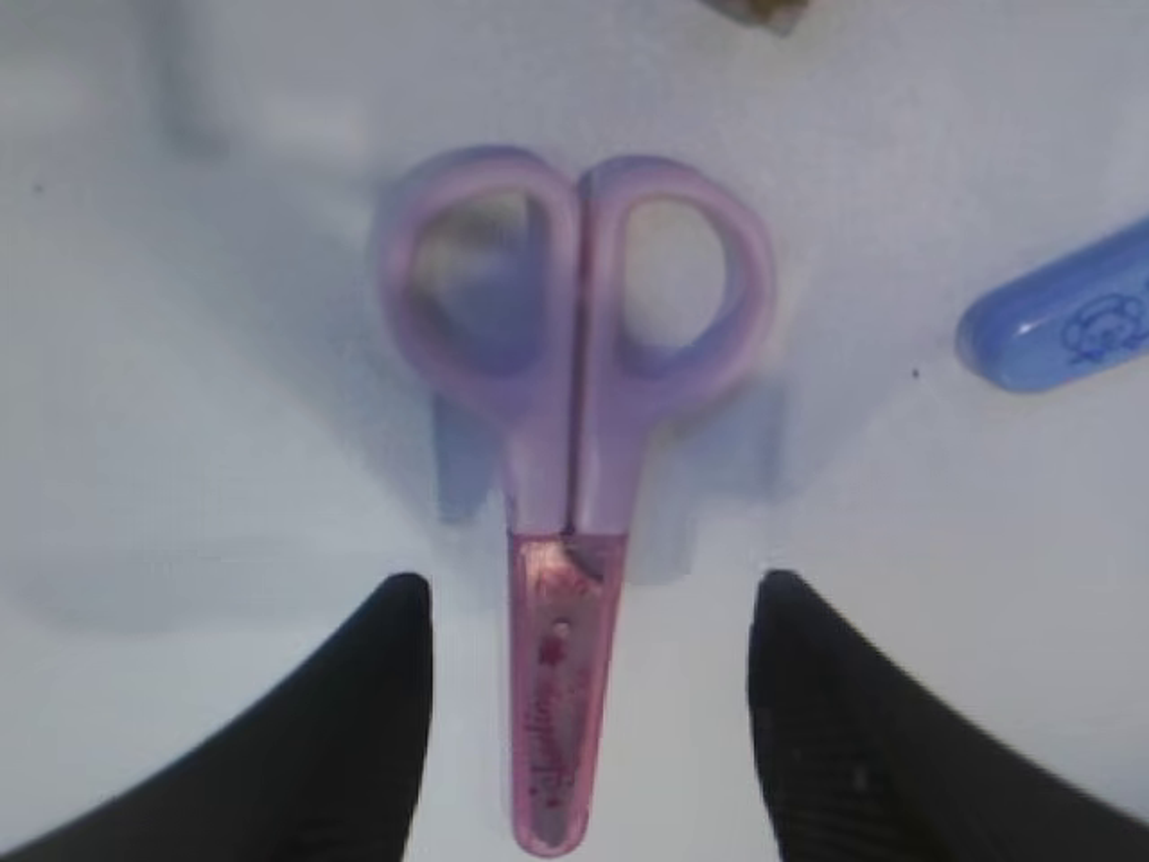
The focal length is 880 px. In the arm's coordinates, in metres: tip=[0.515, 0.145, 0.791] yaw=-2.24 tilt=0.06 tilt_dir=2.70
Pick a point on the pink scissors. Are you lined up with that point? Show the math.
Pink scissors: pixel (571, 485)
Going straight down, the gripper lands at: (591, 574)
Gap right in the picture ≈ -0.003 m
Gap up in the picture ≈ 0.015 m
Picture right, in the arm's axes = (cos(yaw), sin(yaw)) = (cos(-2.24), sin(-2.24)) = (-0.620, -0.784)
Picture up, in the arm's axes = (-sin(yaw), cos(yaw)) = (0.784, -0.620)
Move = gap right · picture right + gap up · picture up = -0.003 · (-0.620, -0.784) + 0.015 · (0.784, -0.620) = (0.014, -0.007) m
Target = tip + move = (0.515, 0.145) + (0.014, -0.007) = (0.529, 0.138) m
Distance to move = √(0.014² + (-0.007)²) = 0.016 m
Lined up (within 0.02 m)? 0.016 < 0.02, so yes
